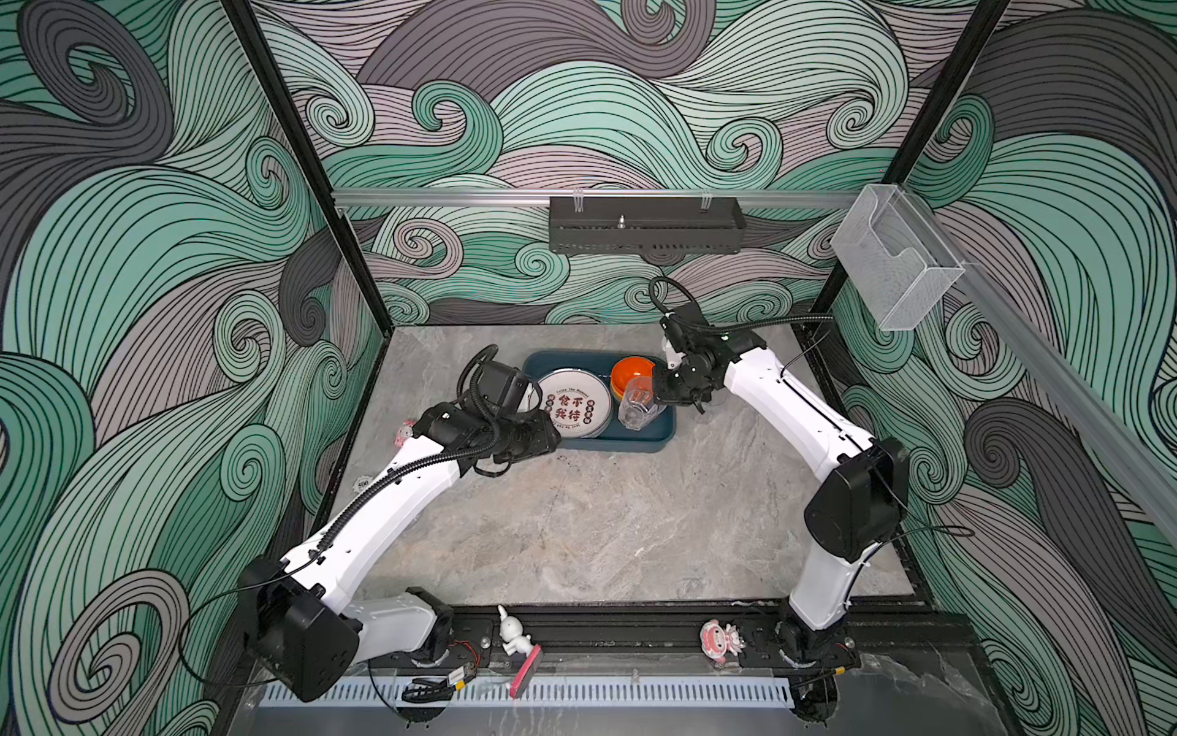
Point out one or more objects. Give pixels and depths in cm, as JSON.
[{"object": "white rabbit figurine", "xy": [514, 640], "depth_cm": 72.2}, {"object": "pink pig figurine", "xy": [718, 640], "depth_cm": 72.2}, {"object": "white slotted cable duct", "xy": [363, 692], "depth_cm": 70.7}, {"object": "black base rail", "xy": [564, 640], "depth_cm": 76.0}]
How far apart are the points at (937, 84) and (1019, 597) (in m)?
0.89
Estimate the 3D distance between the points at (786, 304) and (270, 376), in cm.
124.9
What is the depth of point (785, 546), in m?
0.86
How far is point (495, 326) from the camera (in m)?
1.28
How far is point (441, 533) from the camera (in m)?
0.88
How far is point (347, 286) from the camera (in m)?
1.09
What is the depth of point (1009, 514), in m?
0.71
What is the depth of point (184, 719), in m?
0.63
